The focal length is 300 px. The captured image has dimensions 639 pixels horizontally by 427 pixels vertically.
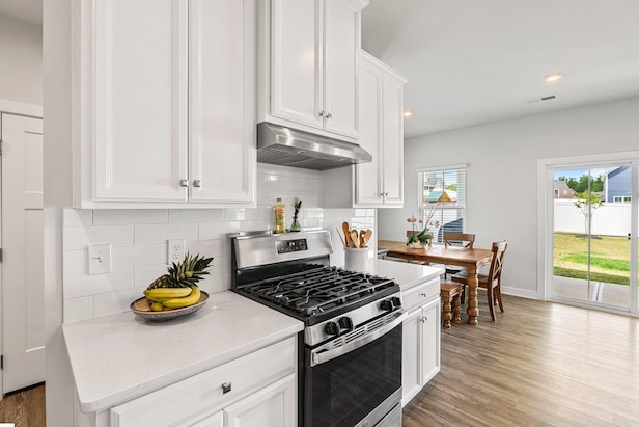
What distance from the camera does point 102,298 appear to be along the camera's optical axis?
51.9 inches

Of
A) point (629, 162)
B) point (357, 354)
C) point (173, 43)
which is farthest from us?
point (629, 162)

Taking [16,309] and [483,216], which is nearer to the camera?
[16,309]

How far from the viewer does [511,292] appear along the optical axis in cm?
478

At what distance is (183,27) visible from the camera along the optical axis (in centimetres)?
125

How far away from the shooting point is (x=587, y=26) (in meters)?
2.31

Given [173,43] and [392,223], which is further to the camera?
[392,223]

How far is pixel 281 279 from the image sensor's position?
1.84 m

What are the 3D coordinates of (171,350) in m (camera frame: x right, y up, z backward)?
(-0.50, -0.46, -1.01)

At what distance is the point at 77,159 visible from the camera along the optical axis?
106 centimetres

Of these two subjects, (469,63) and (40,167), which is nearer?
(40,167)

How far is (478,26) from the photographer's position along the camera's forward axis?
2316mm

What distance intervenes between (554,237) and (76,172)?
5585mm

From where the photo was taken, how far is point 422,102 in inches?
158

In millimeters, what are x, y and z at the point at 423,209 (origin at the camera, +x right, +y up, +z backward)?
(2051, 82, -5921)

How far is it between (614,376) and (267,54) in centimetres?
359

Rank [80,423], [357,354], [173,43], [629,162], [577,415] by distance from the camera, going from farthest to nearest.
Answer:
[629,162], [577,415], [357,354], [173,43], [80,423]

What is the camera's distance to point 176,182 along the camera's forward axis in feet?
4.07

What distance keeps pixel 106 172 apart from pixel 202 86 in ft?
1.79

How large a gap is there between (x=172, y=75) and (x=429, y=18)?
193cm

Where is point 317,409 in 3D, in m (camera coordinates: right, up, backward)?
(-0.01, -0.82, -1.26)

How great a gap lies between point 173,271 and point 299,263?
2.81 feet

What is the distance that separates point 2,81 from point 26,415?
237 centimetres
